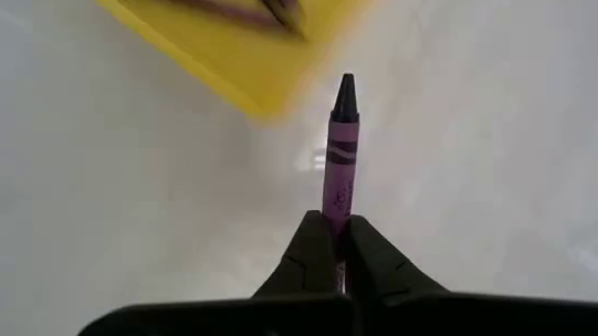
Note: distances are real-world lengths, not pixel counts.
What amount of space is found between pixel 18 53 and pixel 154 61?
0.062 meters

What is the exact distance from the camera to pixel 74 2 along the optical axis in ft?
0.575

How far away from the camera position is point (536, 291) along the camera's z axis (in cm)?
23.2

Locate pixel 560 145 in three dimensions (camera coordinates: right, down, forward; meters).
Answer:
(0.169, -0.015, 0.228)

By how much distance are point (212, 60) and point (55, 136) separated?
86mm

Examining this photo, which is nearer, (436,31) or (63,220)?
(63,220)

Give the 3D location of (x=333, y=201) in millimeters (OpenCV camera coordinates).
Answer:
(10, 9, 100)

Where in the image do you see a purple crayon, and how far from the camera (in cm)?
[341, 154], 9.8 cm

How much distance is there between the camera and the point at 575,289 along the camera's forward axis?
0.779 ft

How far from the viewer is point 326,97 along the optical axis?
0.200m

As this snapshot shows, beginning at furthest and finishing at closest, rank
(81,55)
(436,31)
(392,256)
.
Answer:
(436,31), (81,55), (392,256)

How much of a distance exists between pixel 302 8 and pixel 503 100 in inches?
5.29

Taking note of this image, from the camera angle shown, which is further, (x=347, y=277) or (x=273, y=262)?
(x=273, y=262)

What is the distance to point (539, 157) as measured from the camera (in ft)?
0.741

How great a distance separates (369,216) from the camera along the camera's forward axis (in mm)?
209

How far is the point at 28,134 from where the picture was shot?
0.176 m

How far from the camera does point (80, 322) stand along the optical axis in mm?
185

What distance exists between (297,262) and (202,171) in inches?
5.10
